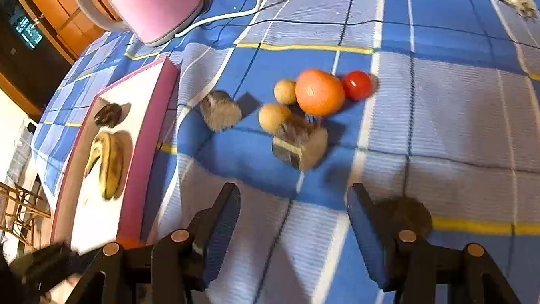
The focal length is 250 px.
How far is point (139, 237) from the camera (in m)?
0.177
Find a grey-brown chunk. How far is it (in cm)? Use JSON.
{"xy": [221, 112], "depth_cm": 21.0}
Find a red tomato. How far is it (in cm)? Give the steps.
Position in the image: (357, 83)
Edge pixels: (353, 71), (363, 99)
Size in the image = sqrt((363 - 353)^2 + (99 - 71)^2) = 30 px
Actual size ≈ 2.4 cm
Distance from the camera = focal length * actual size / size in the image = 250 * 2.4 / 30 = 20.0 cm
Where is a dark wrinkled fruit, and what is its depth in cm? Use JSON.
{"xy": [110, 114], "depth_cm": 27.4}
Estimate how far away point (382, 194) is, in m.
0.158
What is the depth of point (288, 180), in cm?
18.4
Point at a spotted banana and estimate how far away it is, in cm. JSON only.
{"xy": [106, 147], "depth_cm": 22.8}
